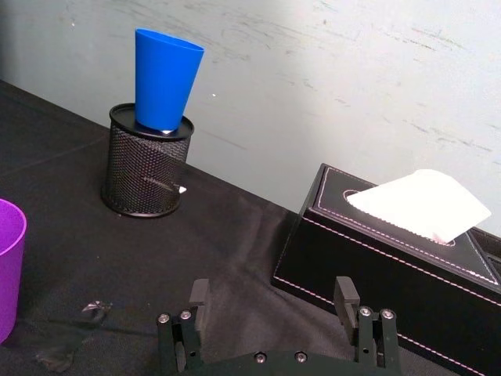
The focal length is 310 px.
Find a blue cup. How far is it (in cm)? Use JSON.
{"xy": [167, 60], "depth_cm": 26.4}
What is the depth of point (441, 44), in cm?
51.7
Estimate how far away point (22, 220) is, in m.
0.173
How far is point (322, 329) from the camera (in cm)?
27.5
